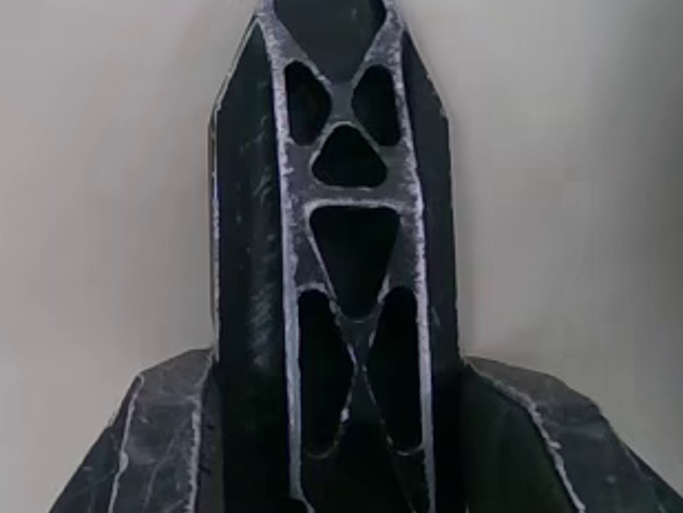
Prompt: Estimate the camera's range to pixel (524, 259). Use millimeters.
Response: 101 mm.

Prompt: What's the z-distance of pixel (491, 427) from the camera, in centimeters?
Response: 8.3 cm.

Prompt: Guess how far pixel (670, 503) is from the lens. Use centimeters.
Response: 7.0 cm.

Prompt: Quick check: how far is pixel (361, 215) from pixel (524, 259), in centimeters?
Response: 2.2 cm.

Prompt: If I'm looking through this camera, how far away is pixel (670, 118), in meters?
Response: 0.104 m.

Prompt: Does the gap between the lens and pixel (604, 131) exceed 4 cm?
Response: Yes.

